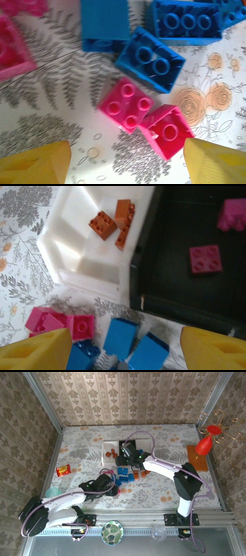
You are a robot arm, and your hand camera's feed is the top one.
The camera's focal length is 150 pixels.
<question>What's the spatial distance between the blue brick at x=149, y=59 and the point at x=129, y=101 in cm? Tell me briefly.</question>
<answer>Around 3.5 centimeters, point to point.</answer>
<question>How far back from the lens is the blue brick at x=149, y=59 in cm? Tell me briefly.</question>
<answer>The depth is 11.4 centimeters.</answer>
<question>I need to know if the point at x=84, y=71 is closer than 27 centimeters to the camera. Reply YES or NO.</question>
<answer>YES</answer>
